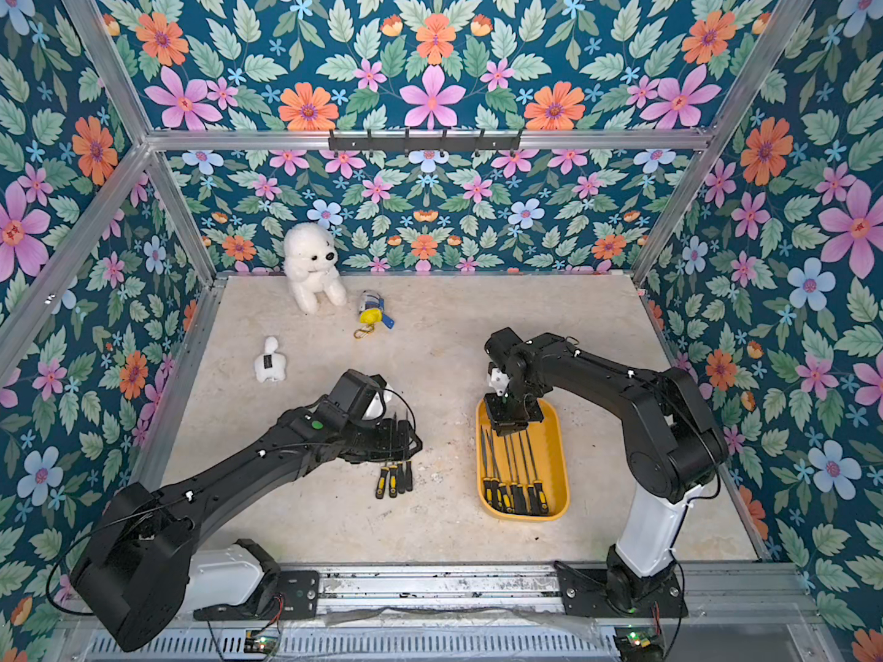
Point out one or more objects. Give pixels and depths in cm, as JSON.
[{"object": "white plush seal toy", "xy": [310, 255], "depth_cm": 103.2}, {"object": "yellow blue small toy", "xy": [370, 308], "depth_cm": 109.9}]
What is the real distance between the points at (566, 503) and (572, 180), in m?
0.707
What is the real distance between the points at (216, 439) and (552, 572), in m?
0.688
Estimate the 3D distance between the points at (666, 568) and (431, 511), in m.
0.381
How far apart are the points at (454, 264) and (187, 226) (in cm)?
69.4
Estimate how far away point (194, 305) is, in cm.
122.4
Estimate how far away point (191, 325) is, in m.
1.185
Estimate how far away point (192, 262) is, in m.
1.205
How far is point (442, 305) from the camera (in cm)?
116.4
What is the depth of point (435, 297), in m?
1.185
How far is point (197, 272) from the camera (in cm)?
122.7
